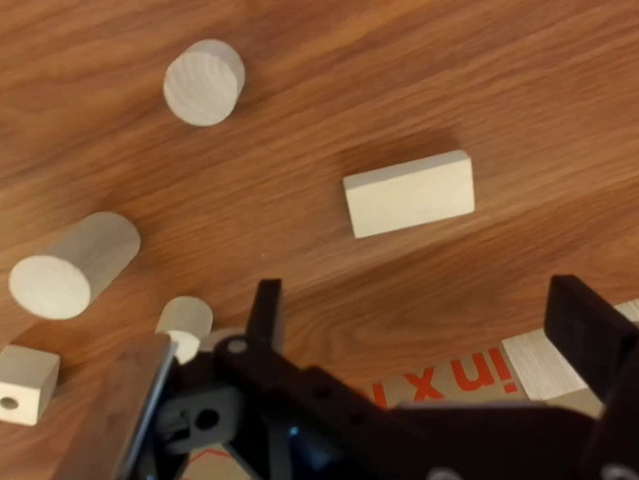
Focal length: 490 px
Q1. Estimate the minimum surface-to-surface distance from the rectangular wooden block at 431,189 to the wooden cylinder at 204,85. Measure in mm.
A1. roughly 64 millimeters

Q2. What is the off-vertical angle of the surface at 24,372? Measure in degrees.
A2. roughly 2 deg

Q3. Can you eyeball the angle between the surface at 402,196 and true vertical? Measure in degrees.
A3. roughly 90 deg

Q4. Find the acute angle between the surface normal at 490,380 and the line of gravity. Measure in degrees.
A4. roughly 71 deg

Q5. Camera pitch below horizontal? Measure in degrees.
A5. roughly 60 deg

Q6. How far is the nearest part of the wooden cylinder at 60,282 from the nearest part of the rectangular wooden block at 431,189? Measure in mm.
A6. roughly 109 millimeters

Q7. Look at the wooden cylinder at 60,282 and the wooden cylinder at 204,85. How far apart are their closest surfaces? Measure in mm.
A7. roughly 70 millimeters

